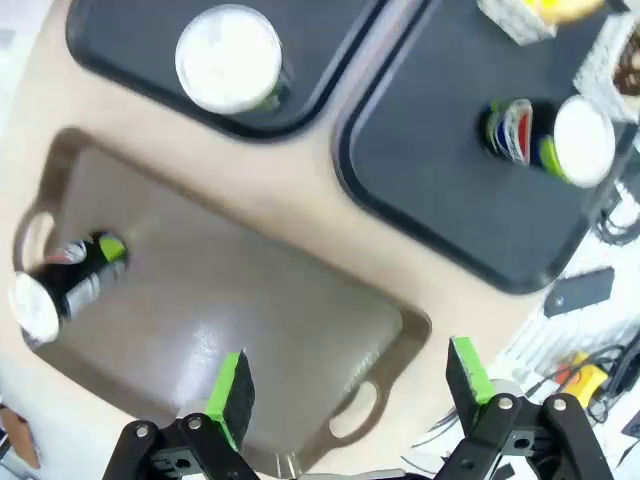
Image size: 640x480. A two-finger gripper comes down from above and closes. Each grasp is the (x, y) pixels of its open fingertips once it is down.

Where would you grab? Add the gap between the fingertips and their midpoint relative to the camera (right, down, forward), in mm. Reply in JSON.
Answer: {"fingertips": [[553, 192], [560, 83]], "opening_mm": 73, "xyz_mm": [155, -69, 192]}

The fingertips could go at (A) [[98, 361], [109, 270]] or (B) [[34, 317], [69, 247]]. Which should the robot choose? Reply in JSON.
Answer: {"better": "B", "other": "misses"}

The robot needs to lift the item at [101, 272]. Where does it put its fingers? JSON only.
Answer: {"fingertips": [[29, 251], [81, 328]]}

